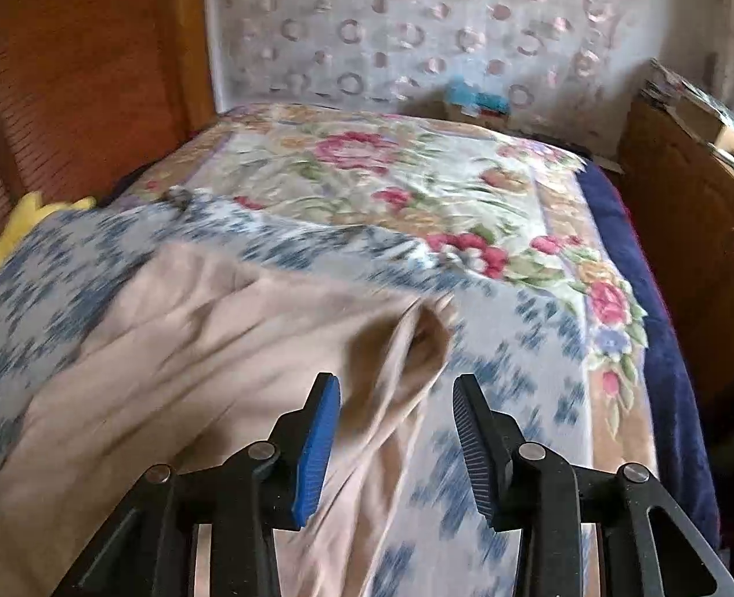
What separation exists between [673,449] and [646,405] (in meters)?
0.100

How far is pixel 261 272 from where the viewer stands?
259 mm

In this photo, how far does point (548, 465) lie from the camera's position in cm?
6.8

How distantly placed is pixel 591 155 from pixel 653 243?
2.147 ft

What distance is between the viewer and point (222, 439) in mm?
169

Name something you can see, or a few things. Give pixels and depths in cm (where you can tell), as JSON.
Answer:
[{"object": "garment", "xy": [196, 351], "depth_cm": 20.9}, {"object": "wooden cabinet", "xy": [718, 223]}]

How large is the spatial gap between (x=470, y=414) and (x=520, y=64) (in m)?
1.921

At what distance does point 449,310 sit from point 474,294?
0.123ft

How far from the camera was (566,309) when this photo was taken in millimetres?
252

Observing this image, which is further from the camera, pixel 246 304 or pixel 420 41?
pixel 420 41

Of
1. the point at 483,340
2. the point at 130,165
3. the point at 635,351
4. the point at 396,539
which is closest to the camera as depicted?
the point at 396,539

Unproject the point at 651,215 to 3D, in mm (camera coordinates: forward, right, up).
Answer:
(1216, 1264, 372)

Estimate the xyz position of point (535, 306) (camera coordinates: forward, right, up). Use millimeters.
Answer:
(254, 127, -7)

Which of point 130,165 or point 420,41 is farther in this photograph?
point 420,41

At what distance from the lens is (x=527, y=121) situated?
5.221 feet

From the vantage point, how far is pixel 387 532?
0.504 ft

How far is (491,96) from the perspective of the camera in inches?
60.63

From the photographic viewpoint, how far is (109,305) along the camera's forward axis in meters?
0.234
